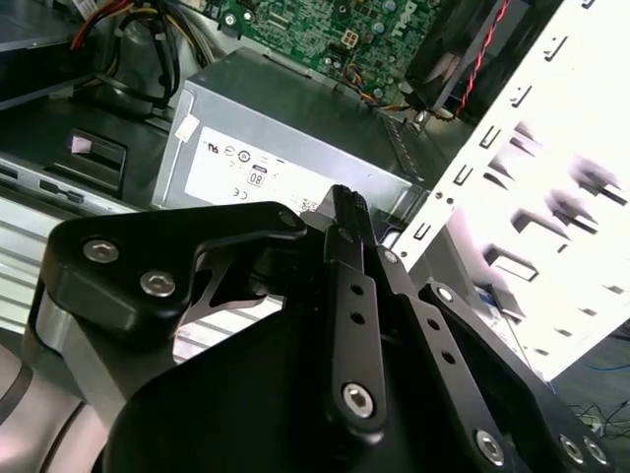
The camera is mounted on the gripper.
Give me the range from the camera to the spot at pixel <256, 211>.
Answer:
~11 centimeters.
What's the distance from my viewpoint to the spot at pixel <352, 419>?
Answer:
~6 centimeters.
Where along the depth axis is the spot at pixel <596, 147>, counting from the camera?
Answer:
~36 centimeters.
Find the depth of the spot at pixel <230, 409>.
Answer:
~6 centimeters.
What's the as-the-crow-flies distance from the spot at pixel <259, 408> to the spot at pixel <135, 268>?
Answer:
~4 centimeters.
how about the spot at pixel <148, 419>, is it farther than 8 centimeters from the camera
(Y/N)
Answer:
N.
